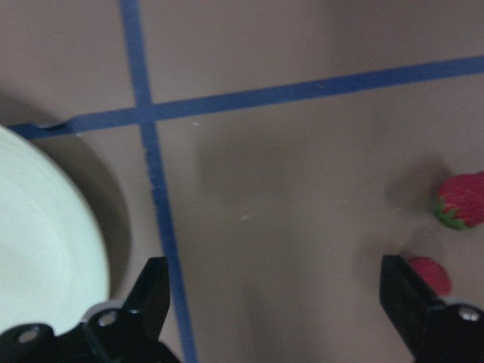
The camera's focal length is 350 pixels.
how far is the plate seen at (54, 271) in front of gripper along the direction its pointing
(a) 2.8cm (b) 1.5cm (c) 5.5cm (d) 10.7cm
(c) 5.5cm
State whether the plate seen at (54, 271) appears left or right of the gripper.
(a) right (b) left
(b) left
